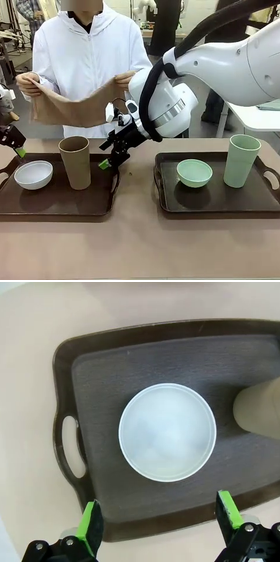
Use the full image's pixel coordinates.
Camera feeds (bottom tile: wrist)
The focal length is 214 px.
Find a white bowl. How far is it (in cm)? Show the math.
Pixel: (167, 431)
Endpoints: (118, 432), (216, 432)
Span in pixels = 216 - 118 = 98 px
True span: about 12.3 cm
Depth = focal length * true span / span in pixels = 214 * 12.3 / 98 = 26.9 cm
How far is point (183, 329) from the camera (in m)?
0.281
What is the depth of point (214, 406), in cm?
29.8
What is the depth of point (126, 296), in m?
0.278
